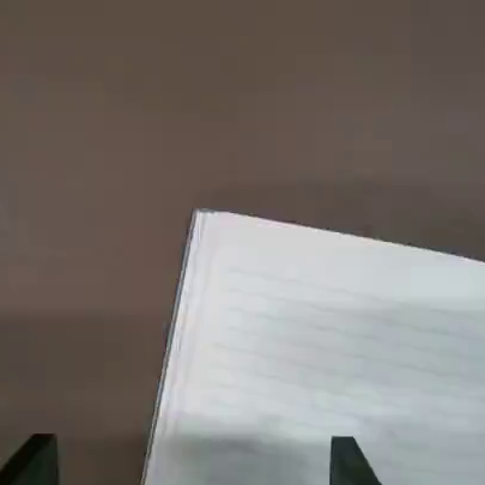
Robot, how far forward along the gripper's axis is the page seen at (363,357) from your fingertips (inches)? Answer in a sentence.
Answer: Depth-wise, along the approach, the page seen at (363,357) lies in front of the fingers by 1.7 inches.
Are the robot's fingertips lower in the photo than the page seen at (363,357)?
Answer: Yes.
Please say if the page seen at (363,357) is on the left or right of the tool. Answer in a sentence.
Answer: To bring the tool in line with the page seen at (363,357), nudge it right.
